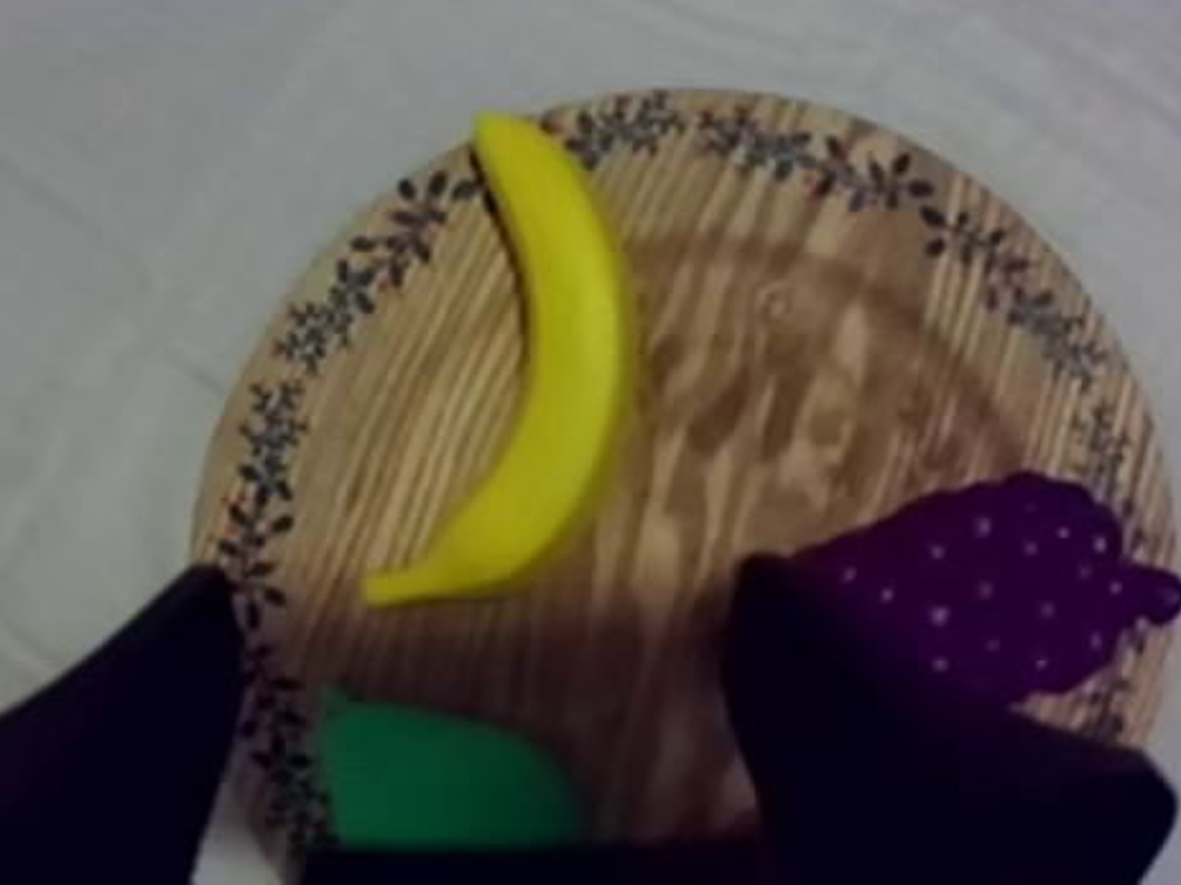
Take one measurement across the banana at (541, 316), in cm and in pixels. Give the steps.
Actual span ~ 13.2 cm
Opposite edges: (475, 593), (578, 167)
Span in the image = sqrt((578 - 475)**2 + (593 - 167)**2) = 438 px
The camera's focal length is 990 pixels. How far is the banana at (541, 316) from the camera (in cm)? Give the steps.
Distance = focal length * actual span / span in the image = 990 * 13.2 / 438 = 29.8 cm
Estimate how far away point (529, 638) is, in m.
0.306
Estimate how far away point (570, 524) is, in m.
0.286
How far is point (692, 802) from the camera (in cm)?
29.1
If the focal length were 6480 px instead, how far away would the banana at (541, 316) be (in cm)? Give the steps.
Distance = focal length * actual span / span in the image = 6480 * 13.2 / 438 = 195.3 cm
